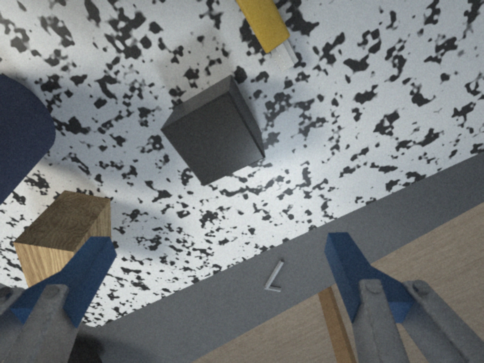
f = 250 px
Distance from the claw tips to the block at pixel (215, 132) is estimated at 67 mm.
Distance from the claw tips to the block at pixel (61, 234) is estimated at 148 mm.
Distance from the claw tips to the hex key is estimated at 204 mm.
Distance from the claw tips to the plug is estimated at 122 mm.
Distance from the claw tips to the surface at (353, 125) is estimated at 144 mm.
Distance from the claw tips to the surface at (91, 345) is estimated at 424 mm.
